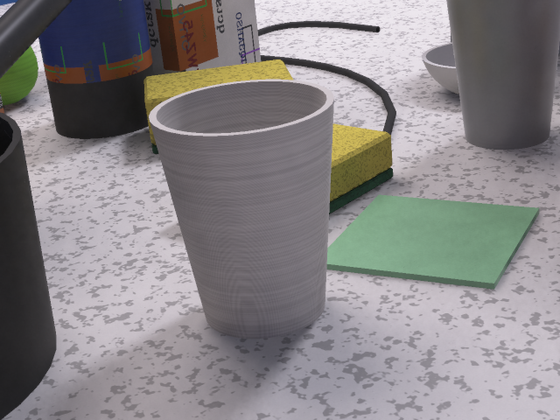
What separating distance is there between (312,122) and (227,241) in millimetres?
59

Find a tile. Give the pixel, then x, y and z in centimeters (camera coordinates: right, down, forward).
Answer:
(432, 241), at (7.4, 1.5, 50.3)

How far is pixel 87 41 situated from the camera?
0.693 meters

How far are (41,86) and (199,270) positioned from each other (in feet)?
1.593

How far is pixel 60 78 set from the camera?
27.93 inches

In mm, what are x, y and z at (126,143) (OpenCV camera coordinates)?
(-105, -46, 704)

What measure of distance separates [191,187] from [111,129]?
0.323 metres

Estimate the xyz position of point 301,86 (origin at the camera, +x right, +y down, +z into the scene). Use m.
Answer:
(0.009, -0.054, 0.447)

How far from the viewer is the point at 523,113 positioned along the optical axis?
60.7 centimetres

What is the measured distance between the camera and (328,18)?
100.4cm

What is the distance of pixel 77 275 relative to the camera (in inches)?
20.23

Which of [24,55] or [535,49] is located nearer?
[535,49]

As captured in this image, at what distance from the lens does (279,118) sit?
18.05 inches

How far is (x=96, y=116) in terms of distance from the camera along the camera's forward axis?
0.714 metres

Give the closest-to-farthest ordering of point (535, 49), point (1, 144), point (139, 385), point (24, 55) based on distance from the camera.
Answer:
point (139, 385) < point (1, 144) < point (535, 49) < point (24, 55)

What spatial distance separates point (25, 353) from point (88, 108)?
33.0cm

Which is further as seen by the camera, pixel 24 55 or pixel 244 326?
pixel 24 55

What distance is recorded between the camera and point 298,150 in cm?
40.2
